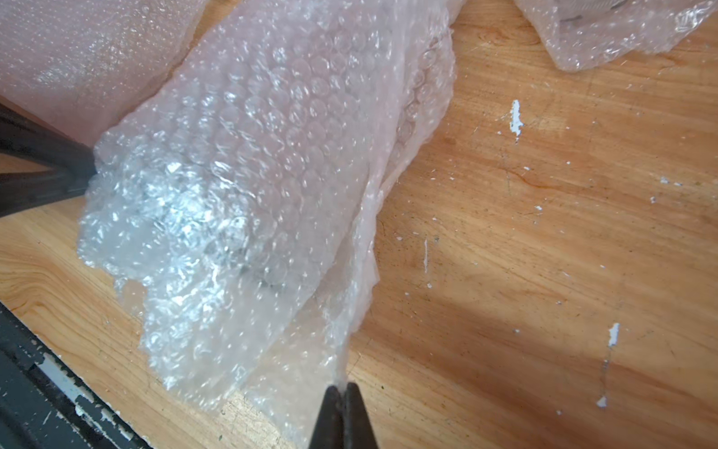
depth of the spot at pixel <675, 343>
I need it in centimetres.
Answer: ~16.5 centimetres
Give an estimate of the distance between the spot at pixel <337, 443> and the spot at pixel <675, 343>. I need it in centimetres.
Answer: ~19.4 centimetres
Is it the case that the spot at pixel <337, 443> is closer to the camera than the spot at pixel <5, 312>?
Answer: yes
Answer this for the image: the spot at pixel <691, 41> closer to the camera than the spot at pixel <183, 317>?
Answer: no
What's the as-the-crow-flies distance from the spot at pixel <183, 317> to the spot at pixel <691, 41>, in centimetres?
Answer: ~35.2 centimetres
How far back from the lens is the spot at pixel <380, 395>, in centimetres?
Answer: ~17.6 centimetres
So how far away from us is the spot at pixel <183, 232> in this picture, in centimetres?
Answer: ~10.6 centimetres
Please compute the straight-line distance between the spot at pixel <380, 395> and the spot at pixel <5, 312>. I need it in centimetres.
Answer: ~32.2 centimetres
